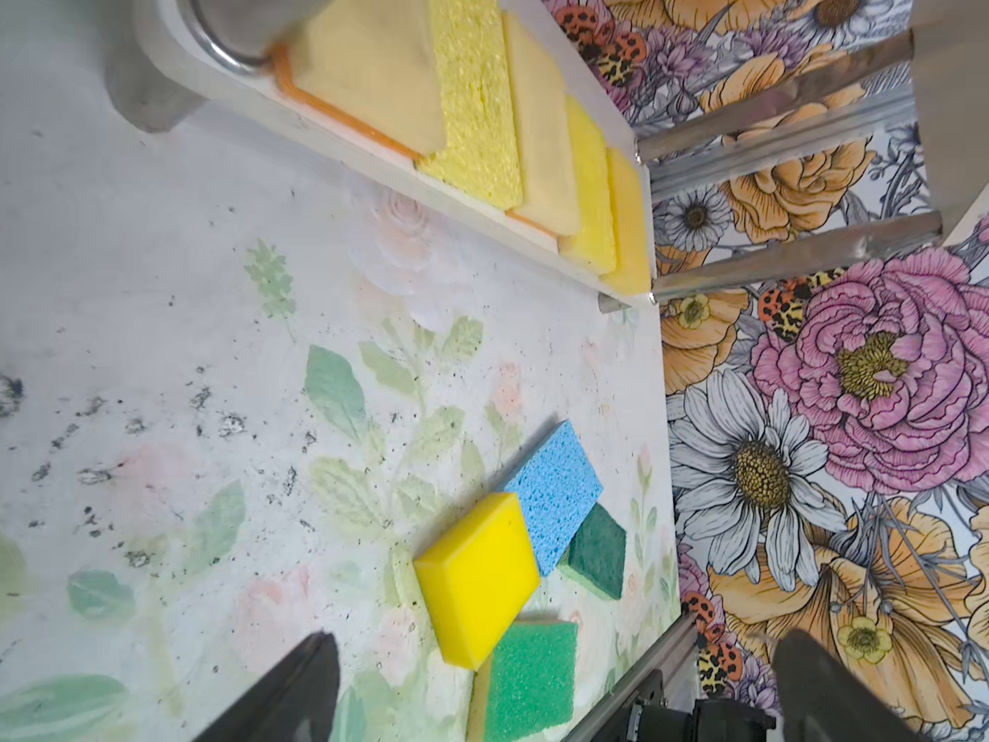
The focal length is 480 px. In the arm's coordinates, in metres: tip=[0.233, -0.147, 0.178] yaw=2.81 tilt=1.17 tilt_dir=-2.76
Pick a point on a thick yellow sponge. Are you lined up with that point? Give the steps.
Thick yellow sponge: at (479, 571)
Where the gripper would land if lowered vertically: (153, 579)
Offset right in the image ≈ 0.161 m
Offset up in the image ≈ -0.018 m
Image right, in the arm's axes = (cos(yaw), sin(yaw)) = (cos(2.81), sin(2.81)) = (-0.946, 0.326)
Image up, in the arm's axes = (-sin(yaw), cos(yaw)) = (-0.326, -0.946)
Move = offset right * image right + offset up * image up = 0.161 * (-0.946, 0.326) + (-0.018) * (-0.326, -0.946) = (-0.146, 0.070) m
Goal = tip + move = (0.233, -0.147) + (-0.146, 0.070) = (0.087, -0.077) m
Length of the move = sqrt((-0.146)^2 + 0.070^2) = 0.162 m
Lined up (within 0.02 m)? 0.162 >= 0.02, so no
